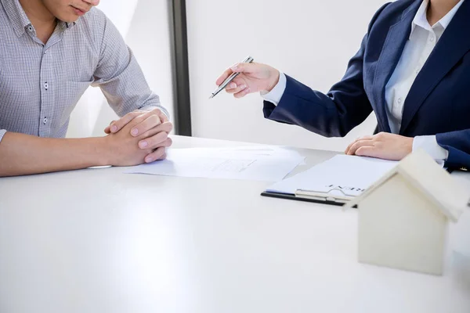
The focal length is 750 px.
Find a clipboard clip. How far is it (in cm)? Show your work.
Location: (324, 196)
Edge pixels: (295, 193), (352, 198)
Apparent size = √((352 − 295)² + (198 − 193)²) = 57 px
True size ≈ 11.1 cm
Depth = focal length × true size / apparent size = 750 × 11.1 / 57 = 146.1 cm
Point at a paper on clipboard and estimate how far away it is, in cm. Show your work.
Location: (335, 177)
Edge pixels: (266, 191), (396, 164)
Apparent size = √((396 − 266)² + (191 − 164)²) = 133 px
True size ≈ 27.5 cm
Depth = focal length × true size / apparent size = 750 × 27.5 / 133 = 155.1 cm
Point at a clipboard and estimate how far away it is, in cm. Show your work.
Location: (314, 196)
Edge pixels: (261, 194), (353, 198)
Apparent size = √((353 − 261)² + (198 − 194)²) = 92 px
True size ≈ 17.9 cm
Depth = focal length × true size / apparent size = 750 × 17.9 / 92 = 145.9 cm
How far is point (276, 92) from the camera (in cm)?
200.5
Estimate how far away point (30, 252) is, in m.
1.28
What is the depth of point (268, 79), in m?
2.00
